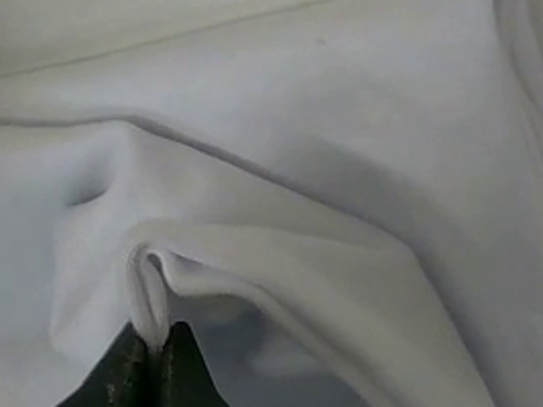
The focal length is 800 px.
what's the real distance the spot at (x=3, y=125) to the spot at (x=393, y=401) -> I get 119 millimetres.
Next, the distance between the spot at (x=74, y=151) and the spot at (x=62, y=157). -> Looks like 5 millimetres.
From this vantage point, how far off is the spot at (x=529, y=269)? -> Estimated at 150 millimetres.
How far apart, point to point, are the spot at (x=153, y=25) and the spot at (x=5, y=257)? -> Around 83 millimetres.
How far is the spot at (x=3, y=125) from me, looking through this camera? -> I'd say 198 millimetres.
Estimate the camera's range to the spot at (x=62, y=157). -> Somewhere near 183 millimetres.
What is the depth value of the spot at (x=74, y=151)? -> 180 millimetres from the camera.
Is the spot at (x=153, y=25) nearer to the camera than the spot at (x=5, y=257), or the other way round? -> That would be the spot at (x=153, y=25).
